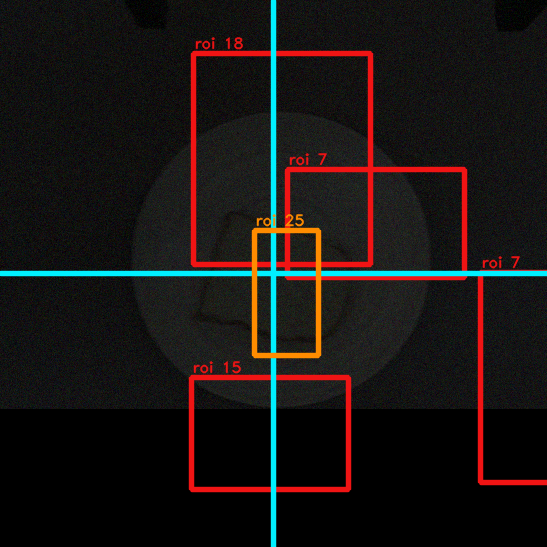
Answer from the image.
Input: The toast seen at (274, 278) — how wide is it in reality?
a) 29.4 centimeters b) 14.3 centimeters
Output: b) 14.3 centimeters
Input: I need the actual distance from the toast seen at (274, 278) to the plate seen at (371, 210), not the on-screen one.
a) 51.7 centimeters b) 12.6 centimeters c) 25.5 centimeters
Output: b) 12.6 centimeters
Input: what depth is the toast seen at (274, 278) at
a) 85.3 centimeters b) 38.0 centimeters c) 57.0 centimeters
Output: c) 57.0 centimeters
